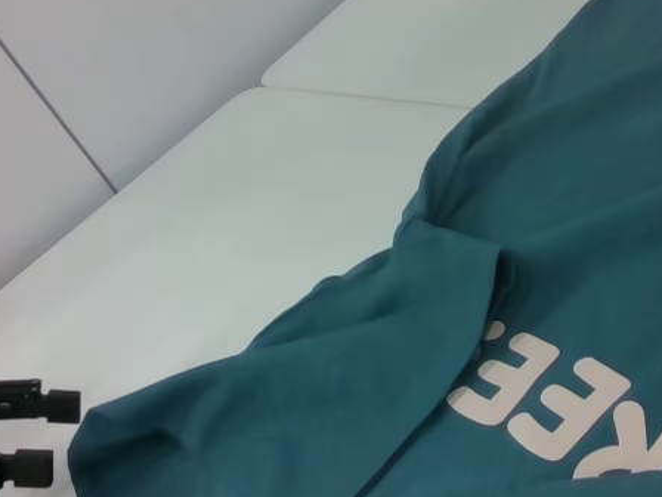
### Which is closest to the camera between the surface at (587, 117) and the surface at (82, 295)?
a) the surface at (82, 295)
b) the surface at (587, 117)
b

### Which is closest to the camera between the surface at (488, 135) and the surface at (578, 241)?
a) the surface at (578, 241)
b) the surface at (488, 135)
a

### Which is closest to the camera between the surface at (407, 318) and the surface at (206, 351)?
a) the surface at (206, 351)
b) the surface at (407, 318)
b

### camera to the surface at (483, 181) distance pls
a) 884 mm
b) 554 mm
b

